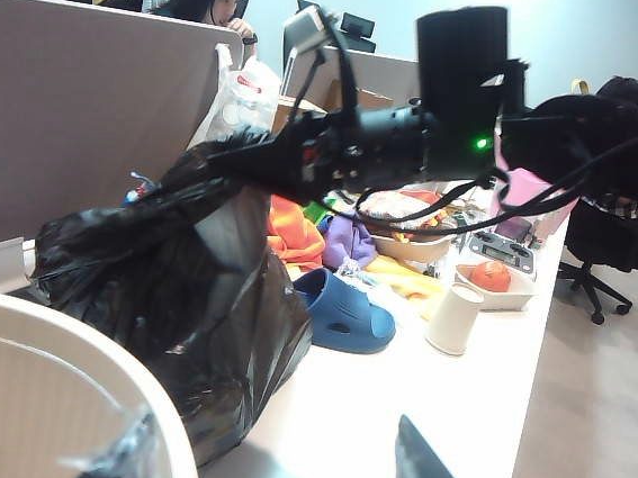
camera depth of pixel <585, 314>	299.4 centimeters
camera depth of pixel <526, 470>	170.7 centimeters
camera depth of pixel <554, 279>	127.8 centimeters
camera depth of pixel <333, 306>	73.4 centimeters
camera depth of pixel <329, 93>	129.0 centimeters
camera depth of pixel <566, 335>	268.0 centimeters
